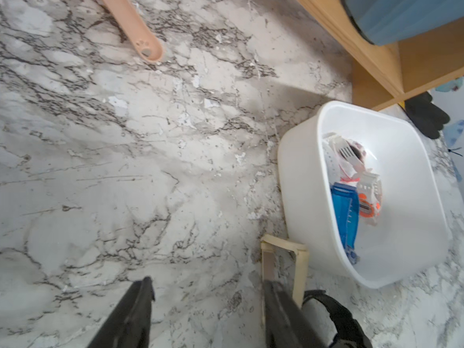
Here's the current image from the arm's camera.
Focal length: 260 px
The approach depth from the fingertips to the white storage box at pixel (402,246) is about 19 cm.
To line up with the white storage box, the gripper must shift right.
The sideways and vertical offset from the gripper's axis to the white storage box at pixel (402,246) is 25 cm to the right and 18 cm down.
